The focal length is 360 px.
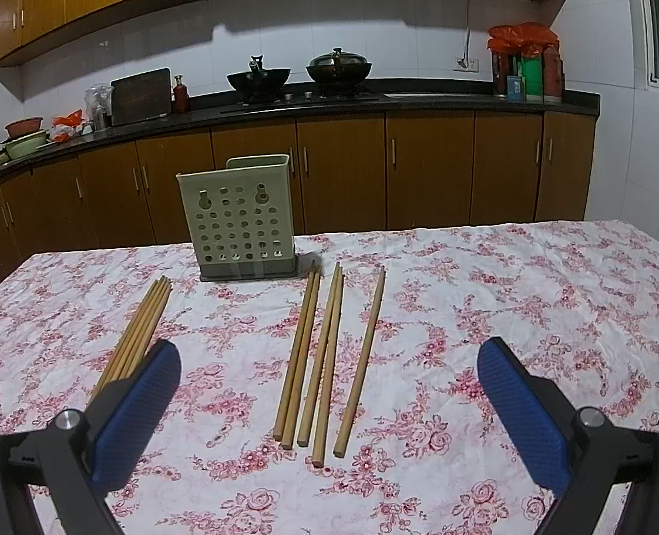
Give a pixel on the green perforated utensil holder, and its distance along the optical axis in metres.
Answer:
[241, 225], 0.425 metres

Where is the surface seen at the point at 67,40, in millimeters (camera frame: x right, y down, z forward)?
(-1735, -1448, 1532)

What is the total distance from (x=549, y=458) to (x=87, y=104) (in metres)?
2.51

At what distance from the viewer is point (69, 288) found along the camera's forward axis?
1.476 ft

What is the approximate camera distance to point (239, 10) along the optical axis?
163.4 centimetres

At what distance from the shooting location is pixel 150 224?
1.64 m

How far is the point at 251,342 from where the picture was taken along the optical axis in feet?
1.15

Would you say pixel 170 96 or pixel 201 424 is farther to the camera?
pixel 170 96

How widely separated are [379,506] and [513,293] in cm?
30.0

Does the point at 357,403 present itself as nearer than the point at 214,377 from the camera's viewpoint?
Yes

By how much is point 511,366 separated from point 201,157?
1.62 m

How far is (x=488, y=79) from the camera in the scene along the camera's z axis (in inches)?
72.35

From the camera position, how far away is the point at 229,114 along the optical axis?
56.22 inches

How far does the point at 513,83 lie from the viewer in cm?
160.7

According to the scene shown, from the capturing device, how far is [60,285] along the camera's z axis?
458 millimetres

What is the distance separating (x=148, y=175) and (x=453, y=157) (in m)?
1.43

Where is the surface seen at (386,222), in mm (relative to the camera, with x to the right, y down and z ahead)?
(269, -208, 1673)
